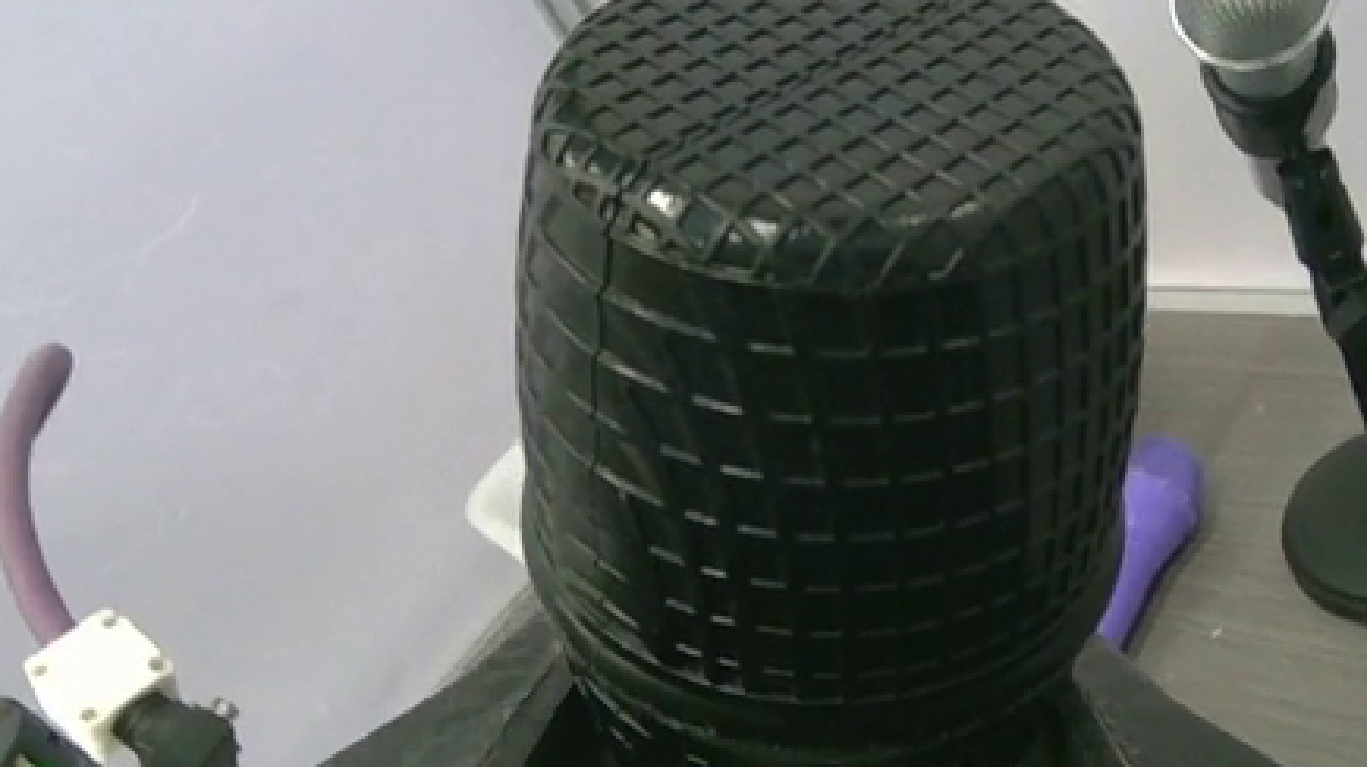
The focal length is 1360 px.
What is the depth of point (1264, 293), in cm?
75.6
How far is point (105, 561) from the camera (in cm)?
78.7
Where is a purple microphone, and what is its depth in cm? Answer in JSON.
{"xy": [1164, 482], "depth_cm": 62.4}
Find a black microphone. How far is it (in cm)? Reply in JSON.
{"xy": [831, 199], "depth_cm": 6.6}
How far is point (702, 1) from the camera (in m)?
0.078
